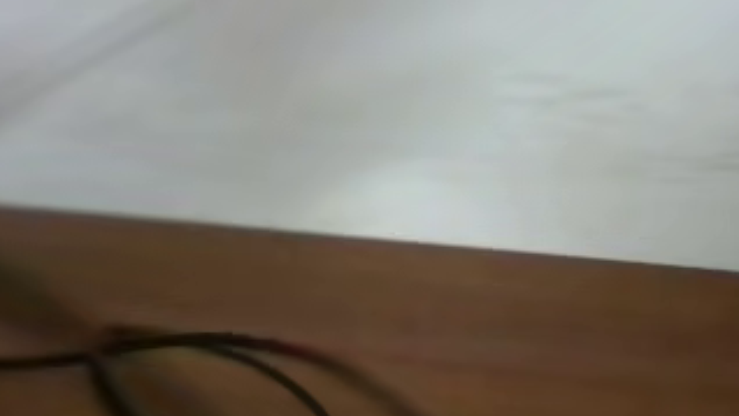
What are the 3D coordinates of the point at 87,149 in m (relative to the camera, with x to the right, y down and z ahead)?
(-0.223, -0.045, 0.654)

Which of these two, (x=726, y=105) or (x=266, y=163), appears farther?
(x=266, y=163)

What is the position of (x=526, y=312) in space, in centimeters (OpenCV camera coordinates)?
(12.8, 8.4, 59.5)

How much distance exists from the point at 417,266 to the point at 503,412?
0.493ft

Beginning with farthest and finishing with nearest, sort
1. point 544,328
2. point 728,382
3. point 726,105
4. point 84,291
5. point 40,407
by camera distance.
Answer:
point 84,291 → point 40,407 → point 544,328 → point 728,382 → point 726,105

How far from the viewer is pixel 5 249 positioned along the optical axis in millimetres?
742

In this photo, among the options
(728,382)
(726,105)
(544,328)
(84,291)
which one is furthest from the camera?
(84,291)

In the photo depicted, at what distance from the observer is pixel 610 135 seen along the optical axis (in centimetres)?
48.5

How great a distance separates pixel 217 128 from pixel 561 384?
32.1 centimetres

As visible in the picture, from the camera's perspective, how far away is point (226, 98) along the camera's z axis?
552mm

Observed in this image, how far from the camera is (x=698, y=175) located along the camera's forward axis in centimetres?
49.5

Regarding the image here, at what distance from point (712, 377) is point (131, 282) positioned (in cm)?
49.3

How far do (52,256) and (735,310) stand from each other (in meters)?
0.595

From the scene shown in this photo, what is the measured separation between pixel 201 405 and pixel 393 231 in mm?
209

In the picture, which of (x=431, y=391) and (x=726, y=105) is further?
(x=431, y=391)

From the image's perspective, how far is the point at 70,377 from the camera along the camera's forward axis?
2.122 ft

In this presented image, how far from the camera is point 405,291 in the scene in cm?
62.9

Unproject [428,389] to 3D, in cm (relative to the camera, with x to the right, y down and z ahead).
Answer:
(4.7, 14.0, 57.5)

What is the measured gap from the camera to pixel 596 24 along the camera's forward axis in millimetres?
414

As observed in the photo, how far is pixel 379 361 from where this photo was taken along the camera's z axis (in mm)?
597

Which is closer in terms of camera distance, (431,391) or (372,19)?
(372,19)

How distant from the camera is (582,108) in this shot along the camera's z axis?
471 millimetres

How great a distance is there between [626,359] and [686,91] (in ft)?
0.725
